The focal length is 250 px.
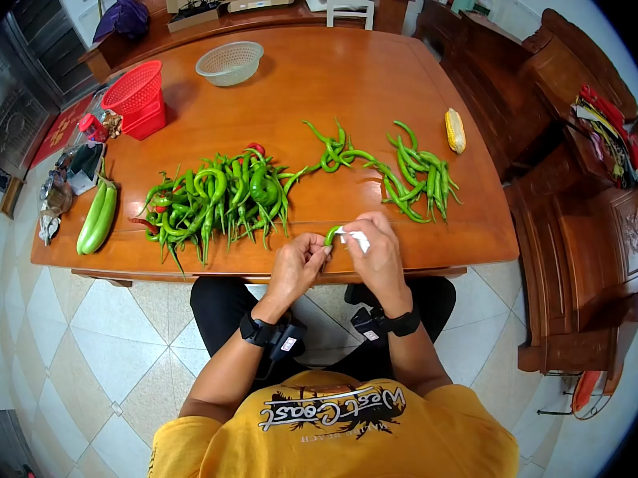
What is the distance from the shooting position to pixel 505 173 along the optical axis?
105.5 centimetres

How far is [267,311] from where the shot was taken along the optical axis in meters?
0.312

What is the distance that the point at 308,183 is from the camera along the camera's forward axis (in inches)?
17.17

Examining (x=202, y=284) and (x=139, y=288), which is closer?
(x=202, y=284)

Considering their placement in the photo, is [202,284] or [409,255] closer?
[409,255]

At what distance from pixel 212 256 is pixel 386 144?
15.81 inches

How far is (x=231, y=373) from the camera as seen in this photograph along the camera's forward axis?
289 millimetres

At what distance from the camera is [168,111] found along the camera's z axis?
495 mm

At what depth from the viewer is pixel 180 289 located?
35.07 inches

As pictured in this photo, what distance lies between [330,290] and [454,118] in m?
0.727

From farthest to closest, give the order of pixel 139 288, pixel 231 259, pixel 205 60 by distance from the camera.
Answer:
pixel 139 288
pixel 205 60
pixel 231 259

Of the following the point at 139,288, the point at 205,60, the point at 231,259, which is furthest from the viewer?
the point at 139,288

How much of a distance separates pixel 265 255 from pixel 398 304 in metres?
0.218

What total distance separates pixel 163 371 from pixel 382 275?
3.297 ft

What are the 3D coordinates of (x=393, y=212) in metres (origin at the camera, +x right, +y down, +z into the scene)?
(0.135, -0.048, 0.431)

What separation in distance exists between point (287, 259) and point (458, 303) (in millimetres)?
940

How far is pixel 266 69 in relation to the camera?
1.797 ft

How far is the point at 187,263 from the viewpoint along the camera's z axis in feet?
1.259

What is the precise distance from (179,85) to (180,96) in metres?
0.076

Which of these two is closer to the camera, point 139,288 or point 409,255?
point 409,255

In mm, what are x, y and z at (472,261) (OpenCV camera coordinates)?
(314, 45, 430)

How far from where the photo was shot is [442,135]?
19.74 inches

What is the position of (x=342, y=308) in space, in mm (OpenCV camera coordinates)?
(90, 259, 895)
